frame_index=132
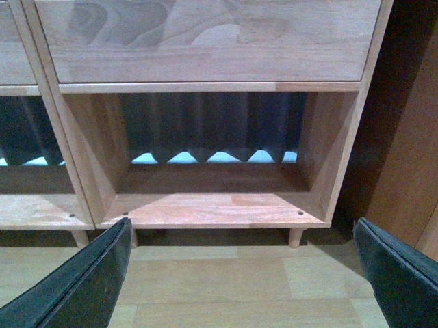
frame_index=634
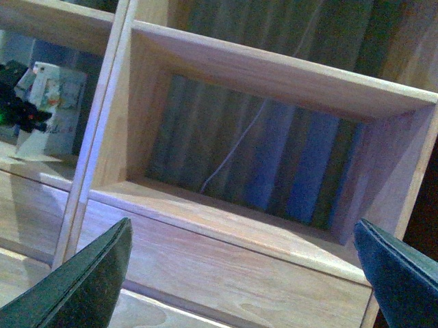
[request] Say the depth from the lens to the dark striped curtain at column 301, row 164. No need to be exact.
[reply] 88 centimetres
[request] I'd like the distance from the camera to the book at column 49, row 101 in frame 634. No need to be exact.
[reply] 65 centimetres
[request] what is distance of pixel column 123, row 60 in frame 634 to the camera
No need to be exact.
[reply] 49 centimetres
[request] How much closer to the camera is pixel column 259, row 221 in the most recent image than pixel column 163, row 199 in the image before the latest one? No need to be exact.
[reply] 14 centimetres
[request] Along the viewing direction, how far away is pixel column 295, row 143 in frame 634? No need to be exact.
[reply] 88 centimetres
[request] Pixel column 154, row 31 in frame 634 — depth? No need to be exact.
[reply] 49 centimetres
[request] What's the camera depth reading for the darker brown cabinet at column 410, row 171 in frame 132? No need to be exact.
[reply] 55 centimetres
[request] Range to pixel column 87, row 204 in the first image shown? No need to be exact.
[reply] 63 centimetres
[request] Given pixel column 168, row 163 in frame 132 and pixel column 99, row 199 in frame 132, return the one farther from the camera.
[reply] pixel column 168, row 163 in frame 132
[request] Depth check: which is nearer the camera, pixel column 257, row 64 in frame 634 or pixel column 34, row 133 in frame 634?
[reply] pixel column 257, row 64 in frame 634
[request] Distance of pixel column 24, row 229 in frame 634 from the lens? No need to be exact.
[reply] 53 centimetres
